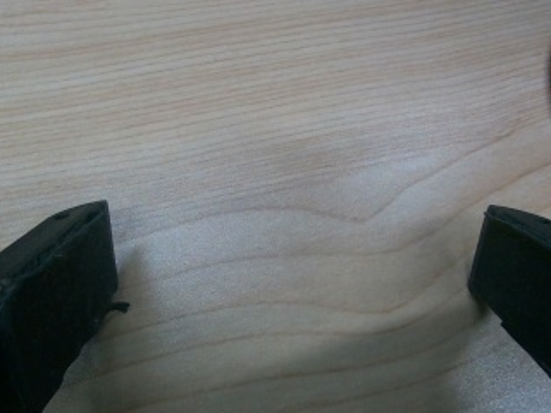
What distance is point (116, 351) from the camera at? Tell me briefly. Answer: Looking through the camera, point (116, 351) is about 11.6 cm away.
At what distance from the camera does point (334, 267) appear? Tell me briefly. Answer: The range from the camera to point (334, 267) is 13.0 cm.
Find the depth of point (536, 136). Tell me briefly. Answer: The depth of point (536, 136) is 15.7 cm.
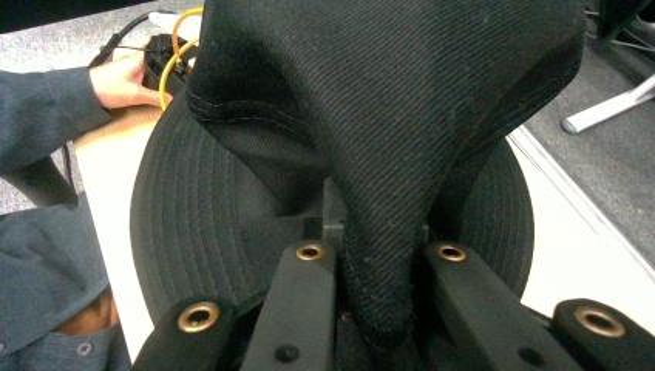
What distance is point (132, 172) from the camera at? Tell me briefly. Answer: Looking through the camera, point (132, 172) is about 47.2 cm away.
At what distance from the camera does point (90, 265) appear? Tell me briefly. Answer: The range from the camera to point (90, 265) is 42.7 cm.
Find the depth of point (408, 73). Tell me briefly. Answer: The depth of point (408, 73) is 6.4 cm.
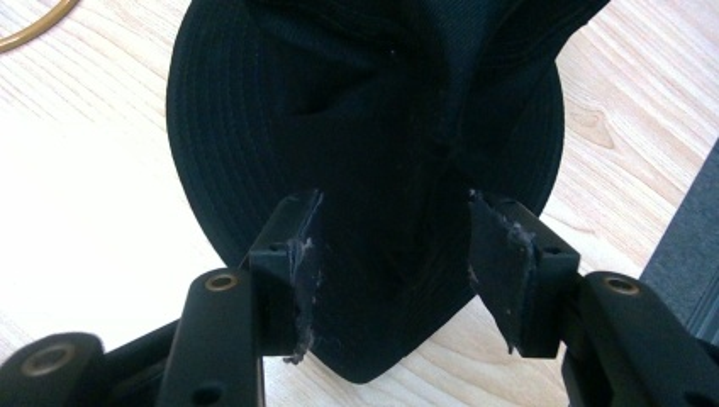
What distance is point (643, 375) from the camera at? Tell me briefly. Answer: Looking through the camera, point (643, 375) is about 4.9 cm away.
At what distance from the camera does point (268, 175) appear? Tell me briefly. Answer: The range from the camera to point (268, 175) is 19.8 cm.
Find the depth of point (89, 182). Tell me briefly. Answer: The depth of point (89, 182) is 20.3 cm.
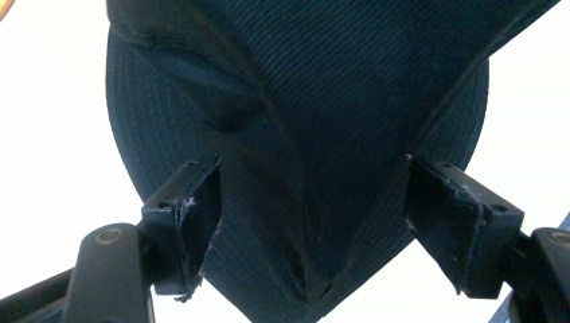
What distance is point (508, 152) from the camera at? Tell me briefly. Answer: Looking through the camera, point (508, 152) is about 20.7 cm away.
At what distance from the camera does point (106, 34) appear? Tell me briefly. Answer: The range from the camera to point (106, 34) is 18.8 cm.
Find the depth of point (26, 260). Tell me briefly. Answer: The depth of point (26, 260) is 18.5 cm.
